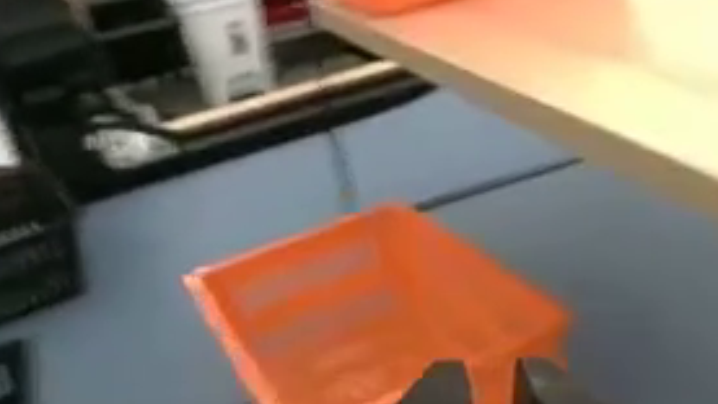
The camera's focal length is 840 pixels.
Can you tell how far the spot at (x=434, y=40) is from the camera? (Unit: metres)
I'd say 0.322 m.

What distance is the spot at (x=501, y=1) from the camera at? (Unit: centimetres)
It's roughly 36.0 cm from the lens.

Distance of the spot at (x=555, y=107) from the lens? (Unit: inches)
Its depth is about 8.8 in.

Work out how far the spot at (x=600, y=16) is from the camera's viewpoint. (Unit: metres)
The camera is 0.304 m from the spot at (x=600, y=16).

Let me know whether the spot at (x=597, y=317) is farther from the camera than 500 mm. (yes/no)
No.

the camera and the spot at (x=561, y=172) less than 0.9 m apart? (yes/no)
Yes.

